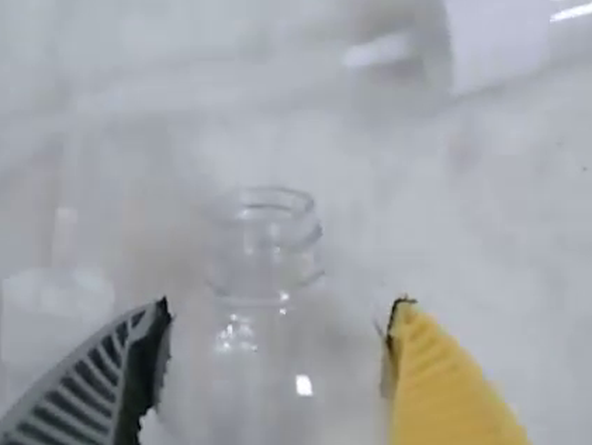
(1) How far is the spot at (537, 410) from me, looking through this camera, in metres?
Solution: 0.150
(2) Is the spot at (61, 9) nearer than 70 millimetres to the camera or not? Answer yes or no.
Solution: No
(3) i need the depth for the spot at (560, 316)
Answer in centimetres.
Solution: 14.7
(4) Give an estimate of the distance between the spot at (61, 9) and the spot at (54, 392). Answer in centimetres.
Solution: 8.5
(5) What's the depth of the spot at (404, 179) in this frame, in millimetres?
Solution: 143
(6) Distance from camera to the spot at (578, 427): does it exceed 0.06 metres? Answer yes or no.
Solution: Yes
